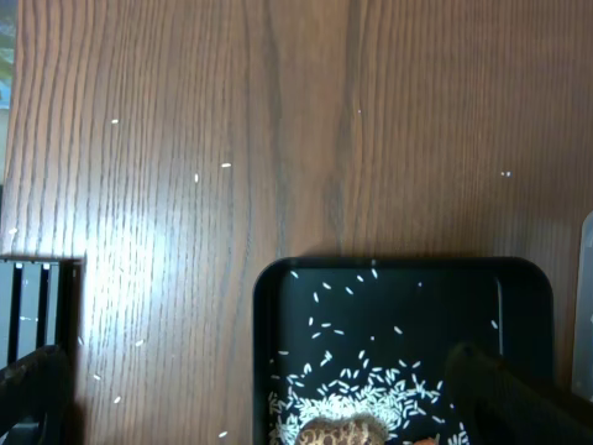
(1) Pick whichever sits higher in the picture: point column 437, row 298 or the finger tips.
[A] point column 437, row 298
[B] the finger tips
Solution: A
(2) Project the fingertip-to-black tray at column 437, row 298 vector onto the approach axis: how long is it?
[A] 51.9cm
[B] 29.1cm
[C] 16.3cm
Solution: C
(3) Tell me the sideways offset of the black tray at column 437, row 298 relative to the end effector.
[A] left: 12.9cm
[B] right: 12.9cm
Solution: B
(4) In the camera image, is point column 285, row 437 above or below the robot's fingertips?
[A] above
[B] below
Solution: B
